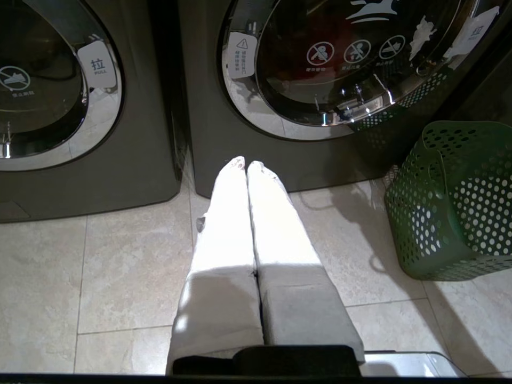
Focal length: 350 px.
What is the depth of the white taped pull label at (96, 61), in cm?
67.0
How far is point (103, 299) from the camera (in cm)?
100.6
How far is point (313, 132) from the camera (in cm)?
86.4
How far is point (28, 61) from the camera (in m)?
0.63
